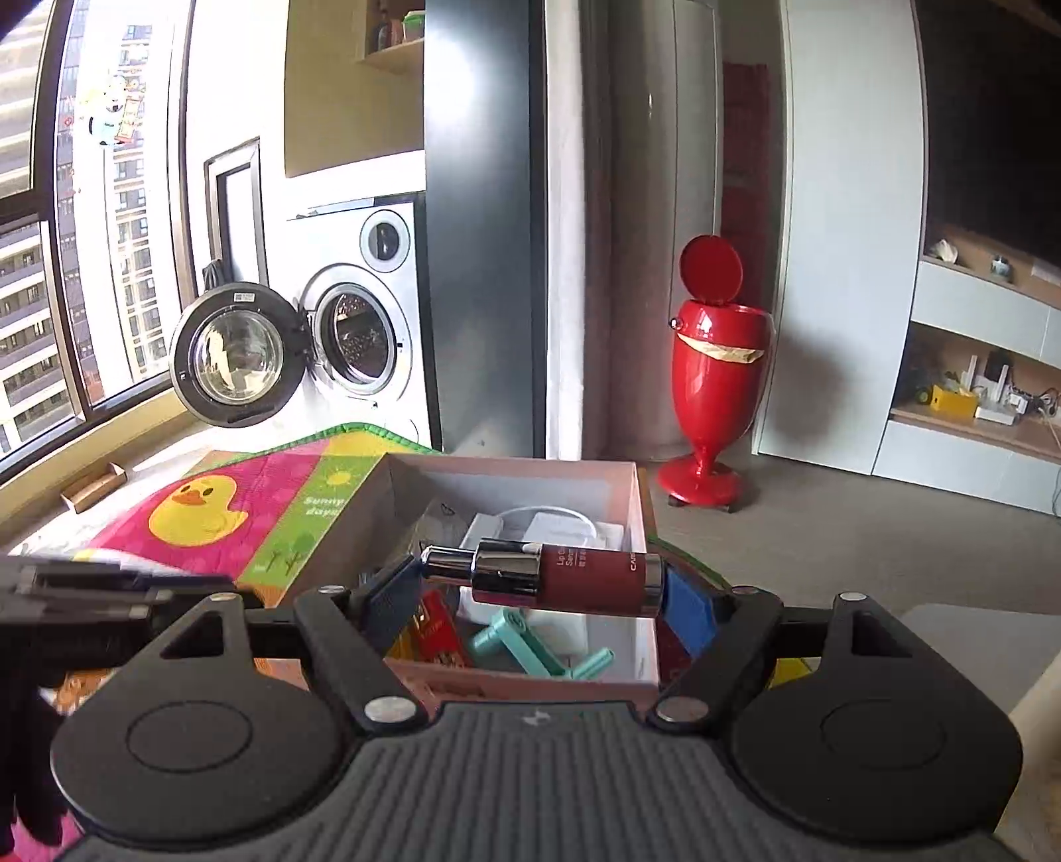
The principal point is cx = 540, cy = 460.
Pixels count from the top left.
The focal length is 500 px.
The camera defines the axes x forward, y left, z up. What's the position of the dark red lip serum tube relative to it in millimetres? 139, 10, -36
